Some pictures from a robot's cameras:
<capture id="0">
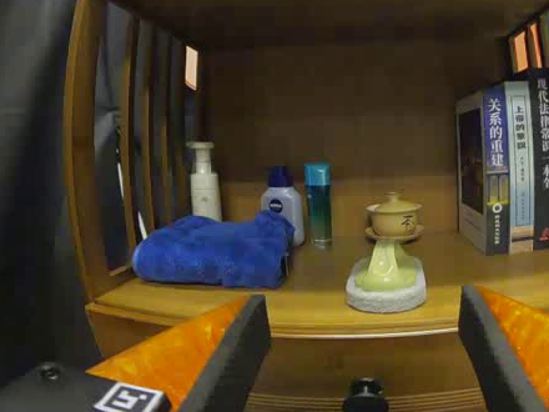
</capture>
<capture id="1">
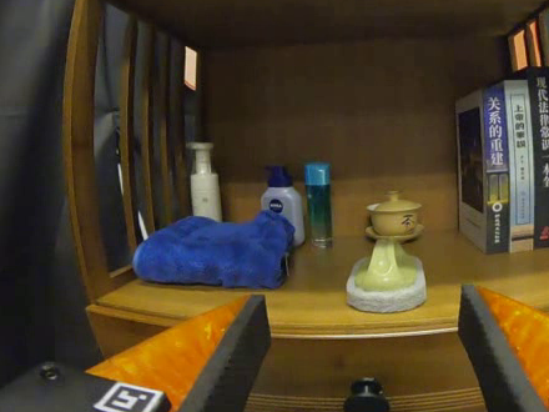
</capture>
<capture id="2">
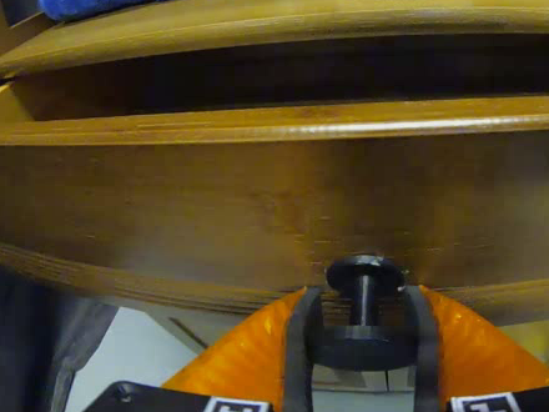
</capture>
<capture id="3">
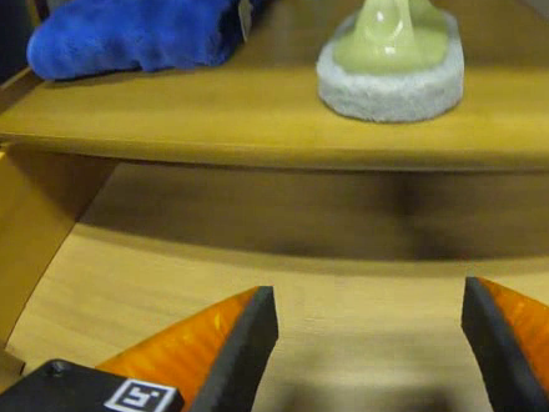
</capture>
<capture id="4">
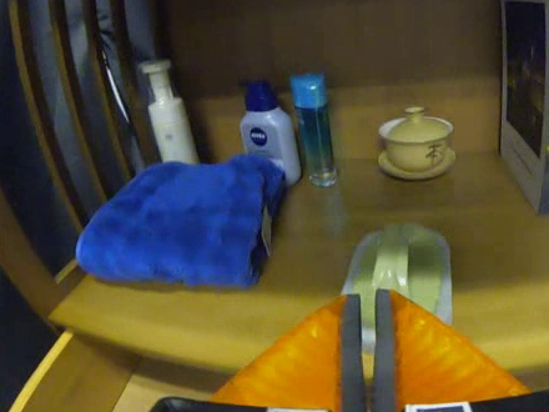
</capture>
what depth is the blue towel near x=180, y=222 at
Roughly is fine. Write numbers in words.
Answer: thirty-four centimetres
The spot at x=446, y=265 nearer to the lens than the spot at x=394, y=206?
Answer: yep
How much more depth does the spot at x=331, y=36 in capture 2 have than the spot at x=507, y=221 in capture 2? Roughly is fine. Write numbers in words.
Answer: four centimetres
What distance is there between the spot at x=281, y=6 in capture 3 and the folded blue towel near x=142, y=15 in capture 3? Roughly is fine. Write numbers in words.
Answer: eighteen centimetres
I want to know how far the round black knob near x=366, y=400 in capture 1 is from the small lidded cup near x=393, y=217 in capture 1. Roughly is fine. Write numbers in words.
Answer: thirty-five centimetres
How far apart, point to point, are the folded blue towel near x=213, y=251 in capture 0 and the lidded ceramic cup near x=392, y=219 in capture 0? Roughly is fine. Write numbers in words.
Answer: twenty-eight centimetres
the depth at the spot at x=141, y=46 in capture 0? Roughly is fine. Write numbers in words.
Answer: fifty-one centimetres
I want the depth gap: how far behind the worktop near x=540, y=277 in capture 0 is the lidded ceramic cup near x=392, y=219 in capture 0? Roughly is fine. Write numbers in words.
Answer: twenty-one centimetres
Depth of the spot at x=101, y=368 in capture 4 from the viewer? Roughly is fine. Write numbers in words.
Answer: thirty-six centimetres
